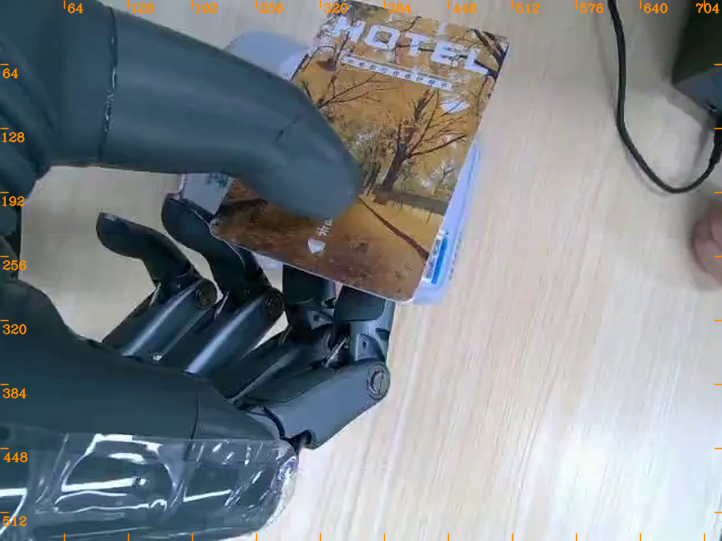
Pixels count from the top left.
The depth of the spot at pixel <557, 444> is 33.0cm.
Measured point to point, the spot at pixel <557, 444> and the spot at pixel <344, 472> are 16.5cm apart.
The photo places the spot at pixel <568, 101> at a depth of 29.3cm.
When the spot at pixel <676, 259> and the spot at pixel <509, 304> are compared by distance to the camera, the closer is the spot at pixel <509, 304>.
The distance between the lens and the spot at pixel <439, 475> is 27.6cm.
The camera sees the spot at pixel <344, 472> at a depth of 24.4cm.
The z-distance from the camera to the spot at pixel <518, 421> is 30.5cm.
